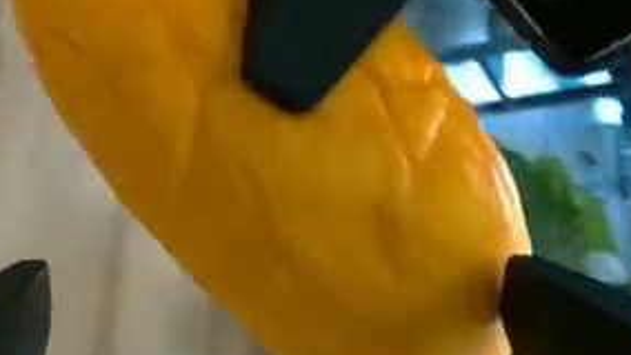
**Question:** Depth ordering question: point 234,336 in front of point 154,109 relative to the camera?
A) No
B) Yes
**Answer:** A

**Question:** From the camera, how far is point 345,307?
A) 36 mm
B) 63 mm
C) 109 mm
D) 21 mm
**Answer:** C

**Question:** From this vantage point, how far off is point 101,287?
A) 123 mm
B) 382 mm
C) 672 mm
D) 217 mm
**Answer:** B

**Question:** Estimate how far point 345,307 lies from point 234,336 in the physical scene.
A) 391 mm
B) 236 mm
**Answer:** A

